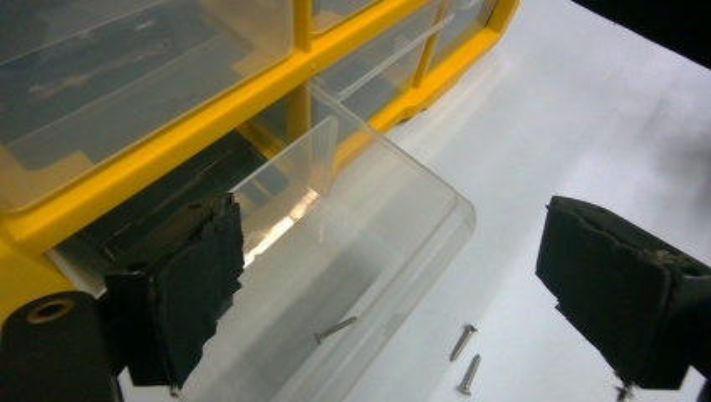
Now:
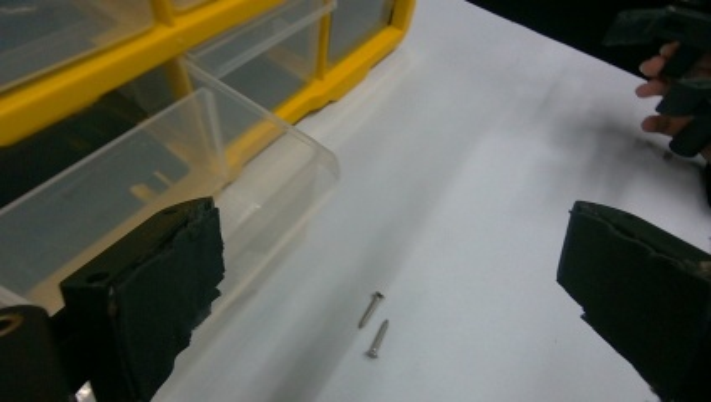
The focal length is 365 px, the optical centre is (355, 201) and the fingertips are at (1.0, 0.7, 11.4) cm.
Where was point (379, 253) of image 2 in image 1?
[472, 282]
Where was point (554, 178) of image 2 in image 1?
[658, 210]
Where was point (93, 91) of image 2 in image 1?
[235, 121]
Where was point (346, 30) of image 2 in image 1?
[447, 35]
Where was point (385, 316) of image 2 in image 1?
[477, 351]
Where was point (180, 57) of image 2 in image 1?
[308, 81]
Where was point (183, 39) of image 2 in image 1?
[316, 64]
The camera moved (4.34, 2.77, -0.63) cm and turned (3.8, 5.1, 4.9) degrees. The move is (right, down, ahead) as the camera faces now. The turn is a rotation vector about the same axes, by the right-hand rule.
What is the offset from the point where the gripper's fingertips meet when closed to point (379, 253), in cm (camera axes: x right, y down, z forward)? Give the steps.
In image 1: (472, 282)
Lens distortion: small
With the camera's turn undone = (472, 282) rotated by (-3.8, -5.1, -4.9) degrees = (446, 297)
Disparity in x = 446 - 379 = 67 px
Pixels from centre = 446 - 355 = 91 px
Depth = (focal length · move right - pixels from centre · move ahead) / disparity = (365 · 4.34 - 91 · (-0.63)) / 67 = (1584.1 - (-57.33)) / 67 = 1641.43 / 67 = 24.5 cm
Right of the camera = (x - centre x) · depth / focal length = (379 - 355) · 24.5 / 365 = 1.6 cm
Down from the camera = (y - centre y) · depth / focal length = (253 - 201) · 24.5 / 365 = 3.5 cm
From the fingertips = (right, down, depth) - fingertips = (1.6, 3.5, 24.5) - (1.0, 0.7, 11.4) = (0.6, 2.8, 13.1) cm
Between the fingers? no
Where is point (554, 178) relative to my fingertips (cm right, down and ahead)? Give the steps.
In image 1: (658, 210)
Lens distortion: small
With the camera's turn undone = (658, 210) rotated by (-3.8, -5.1, -4.9) degrees = (608, 210)
Disparity in x = 608 - 554 = 54 px
Pixels from centre = 608 - 355 = 253 px
Depth = (focal length · move right - pixels from centre · move ahead) / disparity = (365 · 4.34 - 253 · (-0.63)) / 54 = (1584.1 - (-159.39)) / 54 = 1743.49 / 54 = 32.3 cm
Right of the camera = (x - centre x) · depth / focal length = (554 - 355) · 32.3 / 365 = 17.6 cm
Down from the camera = (y - centre y) · depth / focal length = (178 - 201) · 32.3 / 365 = -2.0 cm
From the fingertips = (right, down, depth) - fingertips = (17.6, -2.0, 32.3) - (1.0, 0.7, 11.4) = (16.6, -2.7, 20.9) cm
Between the fingers? no
